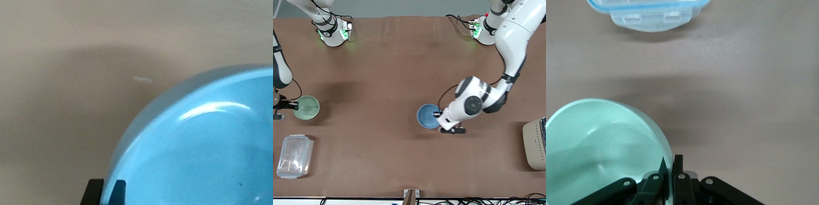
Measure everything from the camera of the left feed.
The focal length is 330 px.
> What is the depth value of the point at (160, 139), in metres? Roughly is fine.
0.18 m
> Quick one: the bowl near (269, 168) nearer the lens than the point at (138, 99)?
yes
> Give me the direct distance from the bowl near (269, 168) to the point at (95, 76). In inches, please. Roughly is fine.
5 in
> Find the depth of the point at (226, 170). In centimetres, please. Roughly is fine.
19 cm
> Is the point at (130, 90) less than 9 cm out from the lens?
no
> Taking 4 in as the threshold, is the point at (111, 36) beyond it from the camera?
yes
